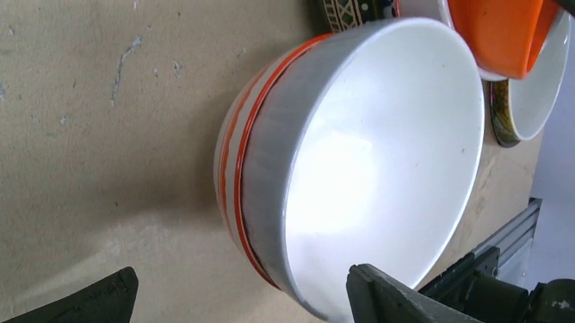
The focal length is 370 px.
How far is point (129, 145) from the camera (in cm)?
15.9
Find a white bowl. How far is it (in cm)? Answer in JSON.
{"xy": [355, 170], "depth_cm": 19.2}
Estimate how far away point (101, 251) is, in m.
0.162
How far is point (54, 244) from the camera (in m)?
0.148
